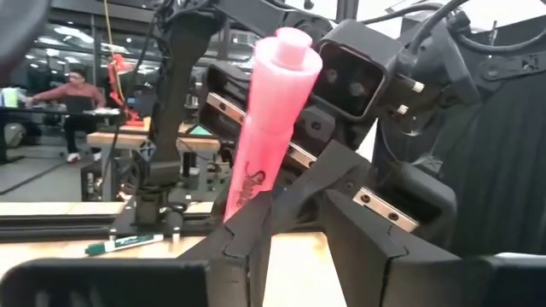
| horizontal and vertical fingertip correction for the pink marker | Left by 7 mm, up by 54 mm |
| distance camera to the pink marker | 79 mm |
